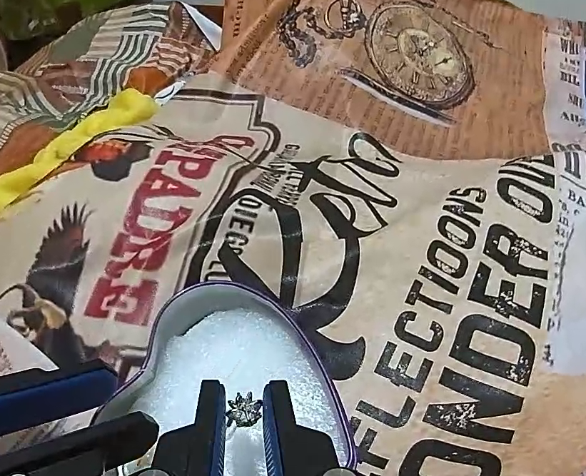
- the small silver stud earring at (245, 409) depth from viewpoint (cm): 16
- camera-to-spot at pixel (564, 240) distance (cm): 23
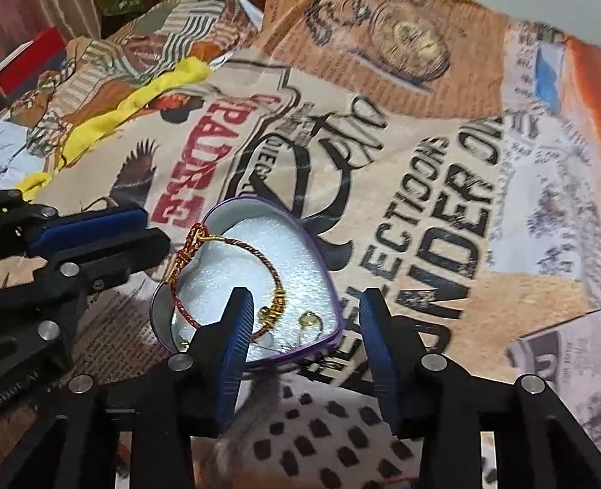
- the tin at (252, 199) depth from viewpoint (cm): 20
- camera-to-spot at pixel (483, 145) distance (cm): 25
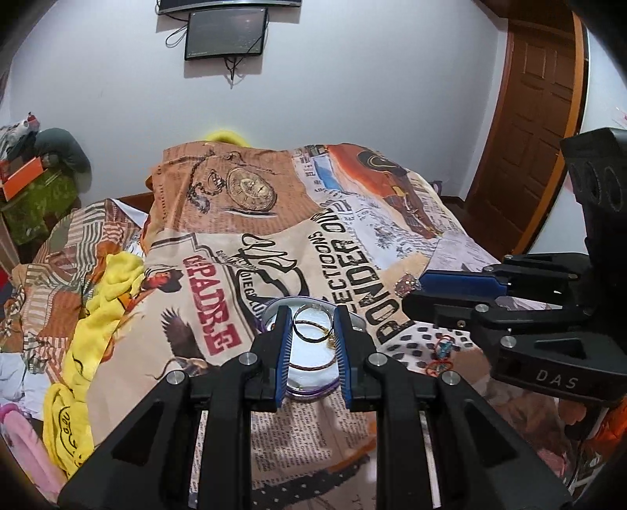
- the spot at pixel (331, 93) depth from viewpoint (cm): 118
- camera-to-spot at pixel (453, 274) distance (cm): 13
